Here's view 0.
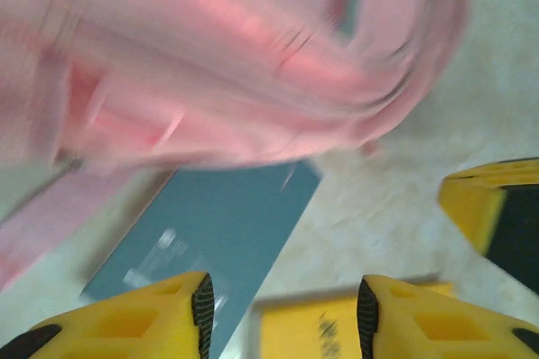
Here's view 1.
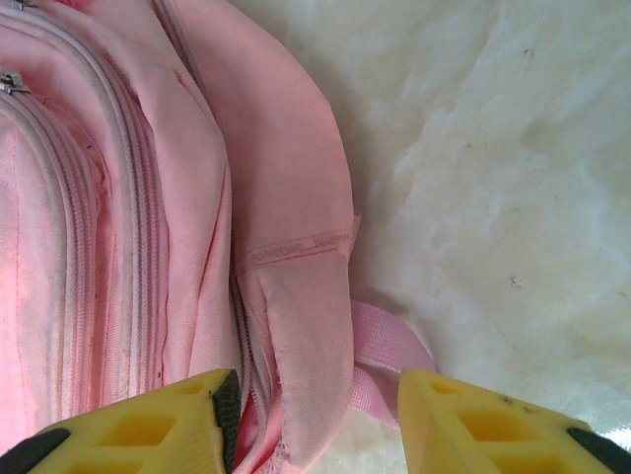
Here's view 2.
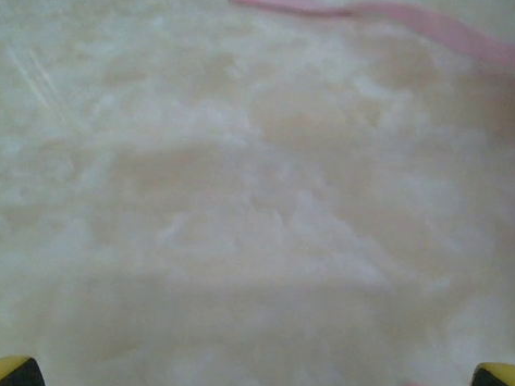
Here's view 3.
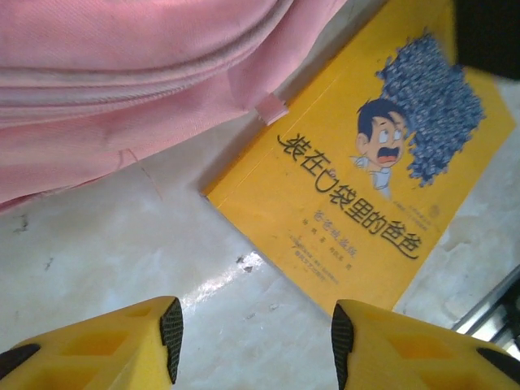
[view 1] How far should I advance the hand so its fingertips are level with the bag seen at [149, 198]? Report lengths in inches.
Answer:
2.7 in
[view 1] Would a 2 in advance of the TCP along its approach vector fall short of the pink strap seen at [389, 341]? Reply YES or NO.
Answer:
YES
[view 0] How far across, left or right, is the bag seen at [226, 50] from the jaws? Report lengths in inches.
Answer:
left 1.1 in
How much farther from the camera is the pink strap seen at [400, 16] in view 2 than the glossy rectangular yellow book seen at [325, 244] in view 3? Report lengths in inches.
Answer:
3.1 in
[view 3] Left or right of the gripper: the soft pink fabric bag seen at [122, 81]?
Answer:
left
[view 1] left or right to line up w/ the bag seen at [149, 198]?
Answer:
left
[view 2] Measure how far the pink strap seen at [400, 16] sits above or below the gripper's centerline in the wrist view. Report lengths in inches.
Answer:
up 2.9 in
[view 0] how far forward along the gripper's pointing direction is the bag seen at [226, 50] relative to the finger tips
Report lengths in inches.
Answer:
3.8 in
